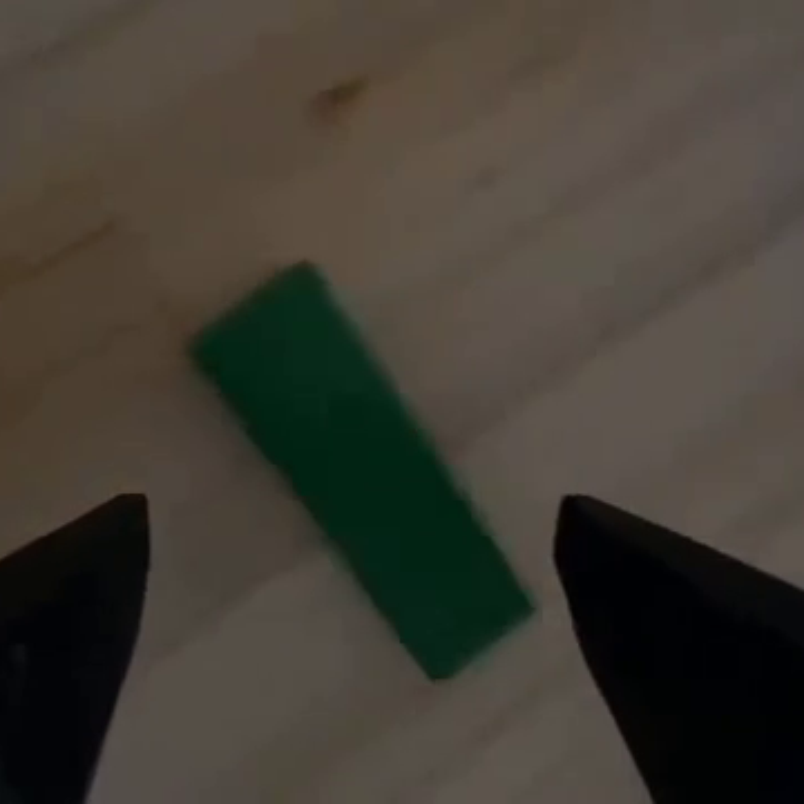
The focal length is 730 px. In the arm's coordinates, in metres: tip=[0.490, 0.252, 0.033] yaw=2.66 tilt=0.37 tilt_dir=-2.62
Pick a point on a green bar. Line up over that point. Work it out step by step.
Green bar: at (356, 503)
Going straight down, the gripper lands at: (332, 511)
Offset right in the picture ≈ 0.005 m
Offset up in the picture ≈ 0.001 m
Picture right, in the arm's axes = (cos(yaw), sin(yaw)) = (cos(2.66), sin(2.66)) = (-0.886, 0.463)
Picture up, in the arm's axes = (-sin(yaw), cos(yaw)) = (-0.463, -0.886)
Move = offset right × picture right + offset up × picture up = 0.005 × (-0.886, 0.463) + 0.001 × (-0.463, -0.886) = (-0.005, 0.001) m
Goal = tip + move = (0.490, 0.252) + (-0.005, 0.001) = (0.485, 0.253) m
Length of the move = √((-0.005)² + 0.001²) = 0.005 m
Lined up to begin with (within 0.02 m)? 0.005 < 0.02, so yes
